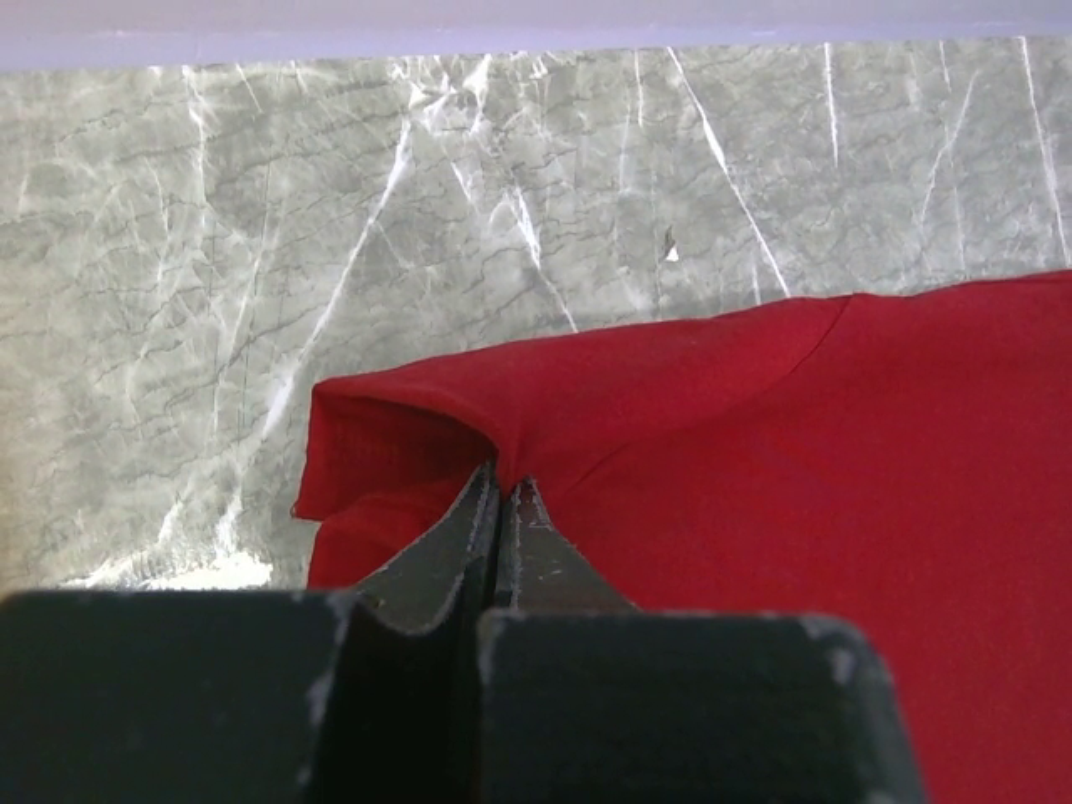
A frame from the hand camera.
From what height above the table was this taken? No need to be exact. Approx. 22cm.
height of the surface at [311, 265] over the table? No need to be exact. Approx. 0cm.
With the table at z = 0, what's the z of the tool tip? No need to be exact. Approx. 7cm.
